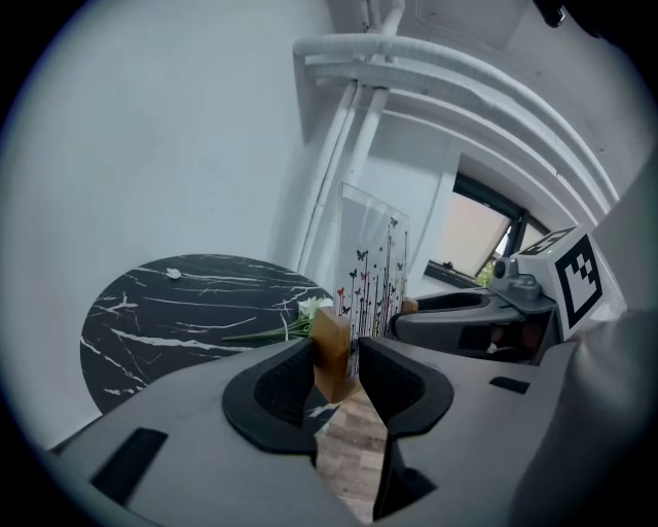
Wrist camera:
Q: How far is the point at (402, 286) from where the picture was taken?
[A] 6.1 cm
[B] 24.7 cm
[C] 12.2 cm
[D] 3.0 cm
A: [C] 12.2 cm
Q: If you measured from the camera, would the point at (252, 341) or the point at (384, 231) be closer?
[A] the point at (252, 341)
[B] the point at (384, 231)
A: [B] the point at (384, 231)
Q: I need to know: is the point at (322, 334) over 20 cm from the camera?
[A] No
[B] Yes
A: [A] No
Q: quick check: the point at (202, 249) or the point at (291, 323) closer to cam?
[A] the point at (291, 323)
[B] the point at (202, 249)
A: [A] the point at (291, 323)
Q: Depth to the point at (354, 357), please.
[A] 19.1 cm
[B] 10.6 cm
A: [B] 10.6 cm
